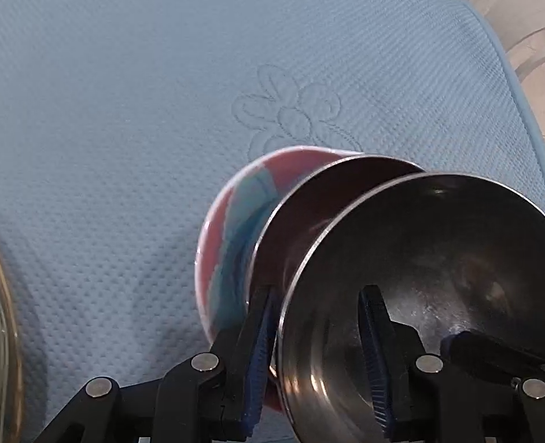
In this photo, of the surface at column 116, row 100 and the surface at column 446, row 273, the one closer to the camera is the surface at column 446, row 273.
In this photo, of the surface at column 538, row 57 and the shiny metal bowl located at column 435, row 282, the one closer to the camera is the shiny metal bowl located at column 435, row 282.
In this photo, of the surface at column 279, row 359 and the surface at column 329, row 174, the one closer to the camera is the surface at column 279, row 359.
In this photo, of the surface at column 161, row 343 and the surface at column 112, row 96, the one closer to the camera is the surface at column 161, row 343.
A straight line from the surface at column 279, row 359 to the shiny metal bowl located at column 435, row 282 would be 79 mm long.
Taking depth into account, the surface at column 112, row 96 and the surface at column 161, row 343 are 168 mm apart.
